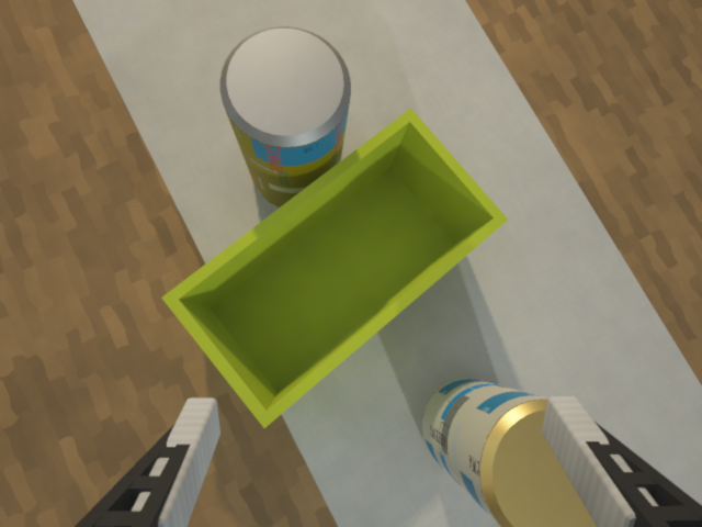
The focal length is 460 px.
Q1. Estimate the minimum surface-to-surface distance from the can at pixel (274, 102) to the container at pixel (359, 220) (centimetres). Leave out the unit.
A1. 0.5

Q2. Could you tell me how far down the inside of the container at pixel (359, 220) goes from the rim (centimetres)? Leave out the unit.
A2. 7.6

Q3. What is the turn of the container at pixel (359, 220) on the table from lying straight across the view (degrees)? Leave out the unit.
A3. 40

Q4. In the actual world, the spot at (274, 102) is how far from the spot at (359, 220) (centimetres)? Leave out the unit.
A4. 13.0

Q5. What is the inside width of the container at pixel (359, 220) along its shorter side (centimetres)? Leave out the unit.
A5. 7.6

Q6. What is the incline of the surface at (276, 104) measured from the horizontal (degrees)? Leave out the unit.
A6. 0

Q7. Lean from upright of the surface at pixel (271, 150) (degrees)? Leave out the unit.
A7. 1

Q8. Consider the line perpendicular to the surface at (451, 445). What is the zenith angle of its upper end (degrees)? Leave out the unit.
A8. 90

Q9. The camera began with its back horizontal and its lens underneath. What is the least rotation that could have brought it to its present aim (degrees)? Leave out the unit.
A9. 10

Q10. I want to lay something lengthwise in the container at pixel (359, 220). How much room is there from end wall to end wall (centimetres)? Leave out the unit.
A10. 16.7

